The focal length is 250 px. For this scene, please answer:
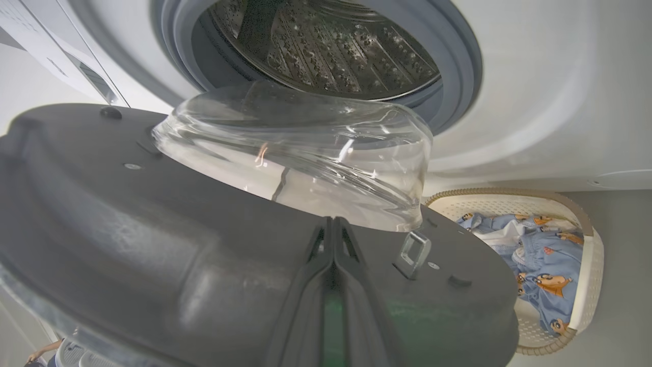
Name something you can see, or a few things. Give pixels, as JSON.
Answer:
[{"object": "glass bowl", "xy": [295, 152]}, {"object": "steel drum", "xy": [326, 46]}, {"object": "latch hook", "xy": [413, 252]}]

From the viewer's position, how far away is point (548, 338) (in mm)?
327

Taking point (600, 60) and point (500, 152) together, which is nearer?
point (600, 60)

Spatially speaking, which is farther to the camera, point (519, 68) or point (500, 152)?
point (500, 152)

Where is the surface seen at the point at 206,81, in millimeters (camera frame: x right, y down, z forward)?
(-136, -117, 286)

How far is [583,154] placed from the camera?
10.56 inches

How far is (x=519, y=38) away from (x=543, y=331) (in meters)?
0.398

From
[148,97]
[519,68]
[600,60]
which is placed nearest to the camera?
[600,60]

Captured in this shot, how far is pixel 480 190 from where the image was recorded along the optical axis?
1.527ft

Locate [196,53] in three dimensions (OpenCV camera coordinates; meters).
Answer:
(-0.125, -0.128, 0.242)

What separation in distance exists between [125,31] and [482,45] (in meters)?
0.288

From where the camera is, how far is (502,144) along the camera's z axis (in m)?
0.313

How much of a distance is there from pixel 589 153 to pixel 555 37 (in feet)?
0.647

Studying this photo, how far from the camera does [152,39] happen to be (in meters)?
0.221

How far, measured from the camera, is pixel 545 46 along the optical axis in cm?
15.4

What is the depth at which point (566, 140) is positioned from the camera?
25.5 centimetres

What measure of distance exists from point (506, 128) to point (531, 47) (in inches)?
5.59

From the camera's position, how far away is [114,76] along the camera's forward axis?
28.5 cm
